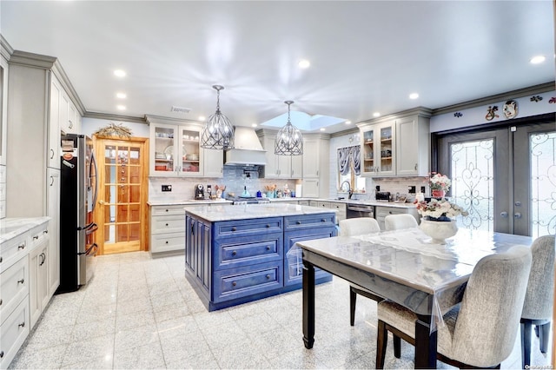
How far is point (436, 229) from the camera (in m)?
2.02
